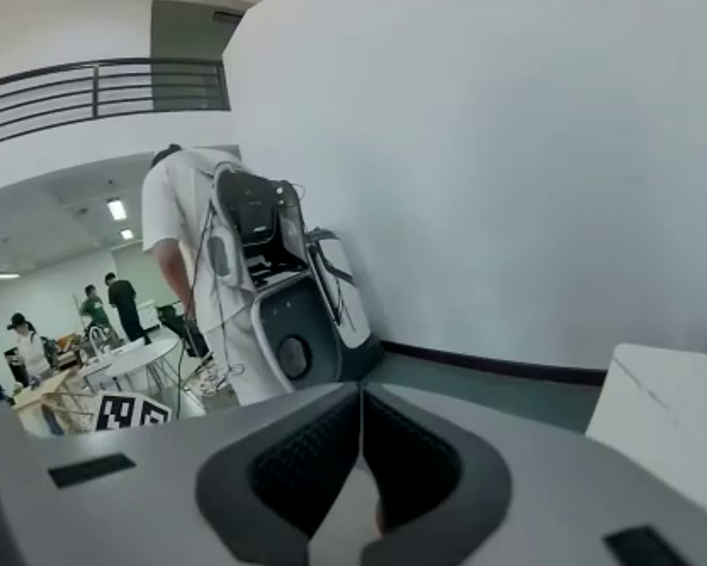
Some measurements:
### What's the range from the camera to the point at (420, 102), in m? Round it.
1.14 metres

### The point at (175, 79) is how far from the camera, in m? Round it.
2.22 metres

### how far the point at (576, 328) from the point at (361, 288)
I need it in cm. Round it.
142 centimetres

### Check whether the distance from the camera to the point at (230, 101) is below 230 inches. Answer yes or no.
yes

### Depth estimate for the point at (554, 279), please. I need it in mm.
999 millimetres

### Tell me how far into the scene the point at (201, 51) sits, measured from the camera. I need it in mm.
2730 millimetres

